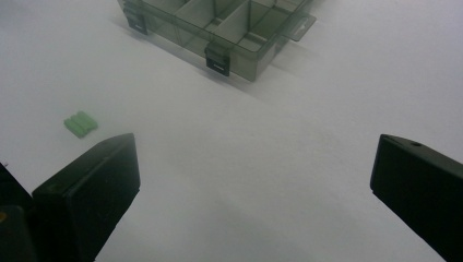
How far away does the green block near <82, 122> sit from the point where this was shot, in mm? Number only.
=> 224
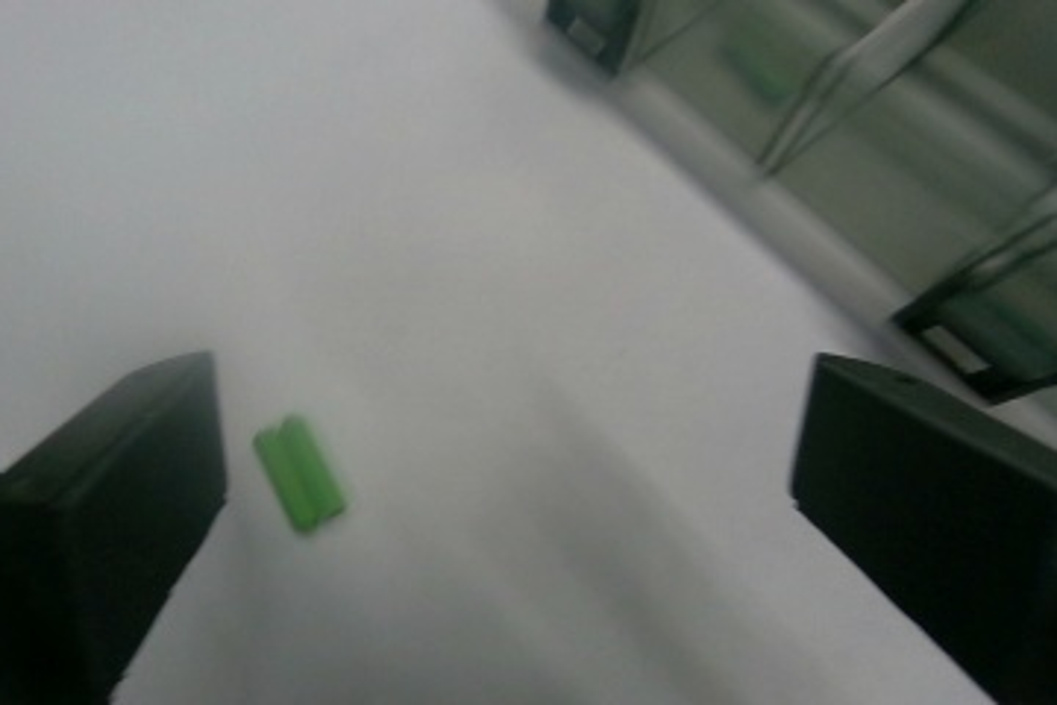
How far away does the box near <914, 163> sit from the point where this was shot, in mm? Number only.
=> 162
